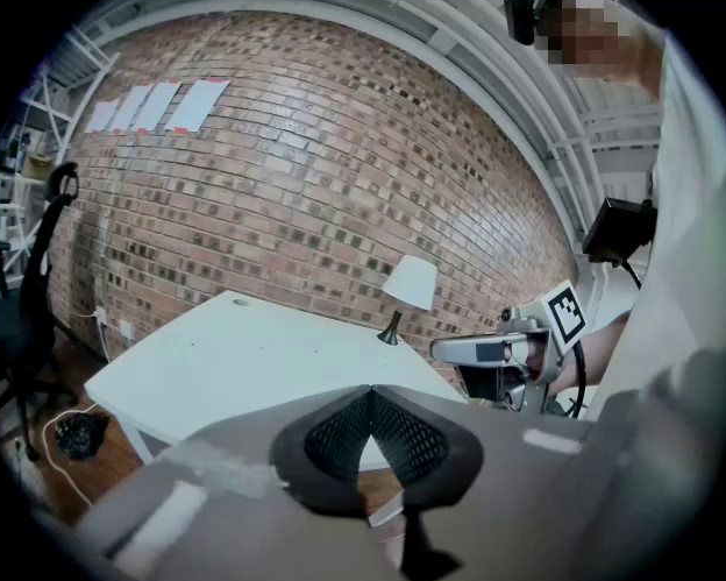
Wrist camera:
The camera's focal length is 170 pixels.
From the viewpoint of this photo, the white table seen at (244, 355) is 31.2 cm away.
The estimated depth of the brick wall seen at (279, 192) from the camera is 63.4 cm.
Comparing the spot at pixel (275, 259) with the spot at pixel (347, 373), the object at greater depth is the spot at pixel (275, 259).
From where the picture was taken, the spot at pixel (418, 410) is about 7.3 cm away.
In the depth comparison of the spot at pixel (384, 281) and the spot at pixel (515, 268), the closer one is the spot at pixel (384, 281).
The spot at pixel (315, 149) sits 62.3 cm from the camera.
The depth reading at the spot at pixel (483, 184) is 83.3 cm.
